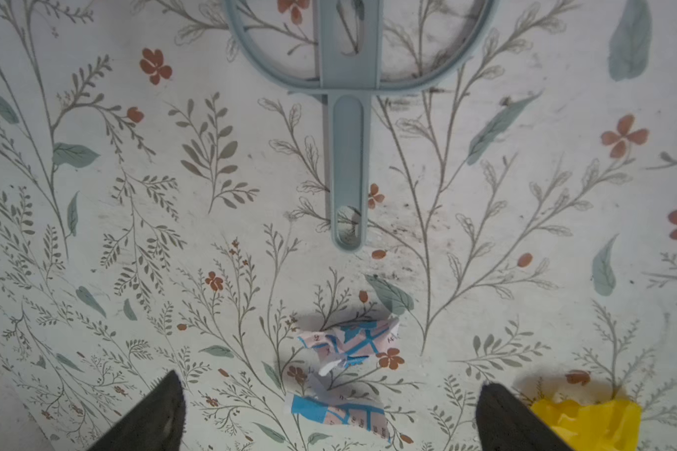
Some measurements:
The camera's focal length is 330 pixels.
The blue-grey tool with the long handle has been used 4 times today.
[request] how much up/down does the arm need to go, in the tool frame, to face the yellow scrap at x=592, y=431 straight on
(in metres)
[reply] Down 0.087 m.
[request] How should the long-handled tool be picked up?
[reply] Grip it by its straight handle
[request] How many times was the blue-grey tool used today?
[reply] It has been used 4 times today.
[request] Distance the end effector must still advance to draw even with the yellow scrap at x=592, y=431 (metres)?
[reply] 0.045 m.
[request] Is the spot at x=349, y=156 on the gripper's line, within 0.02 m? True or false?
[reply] False.
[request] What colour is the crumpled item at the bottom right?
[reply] Bright yellow
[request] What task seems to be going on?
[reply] Picking up crumpled scraps, perhaps tidying
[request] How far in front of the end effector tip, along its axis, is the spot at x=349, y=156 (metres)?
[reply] 0.095 m.
